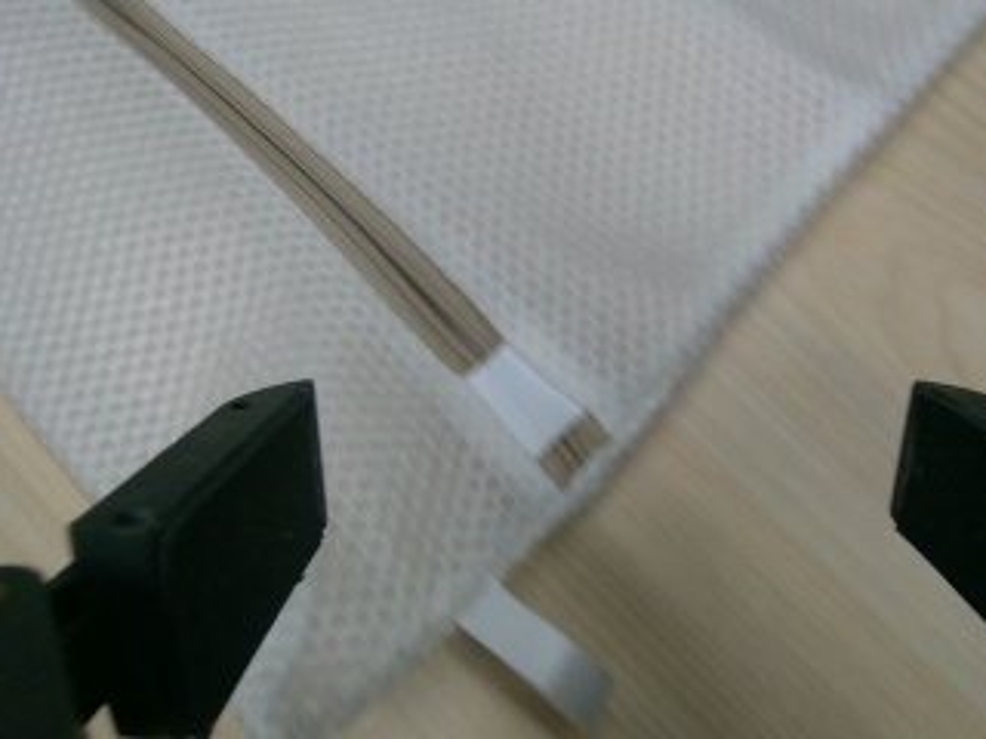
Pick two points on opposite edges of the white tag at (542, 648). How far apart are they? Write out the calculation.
Physical size ≈ 1.2 cm
Edge pixels: (519, 676), (559, 629)
Size in pixels = √((559 - 519)² + (676 - 629)²) = 62 px
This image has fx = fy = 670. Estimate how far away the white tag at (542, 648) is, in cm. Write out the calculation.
Distance = focal length · physical size / size in pixels = 670 · 1.2 / 62 = 13.0 cm
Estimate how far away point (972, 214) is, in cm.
16.1
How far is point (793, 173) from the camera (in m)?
0.16
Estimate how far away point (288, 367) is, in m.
0.15
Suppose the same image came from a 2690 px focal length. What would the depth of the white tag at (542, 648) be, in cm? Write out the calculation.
Distance = focal length · physical size / size in pixels = 2690 · 1.2 / 62 = 52.1 cm
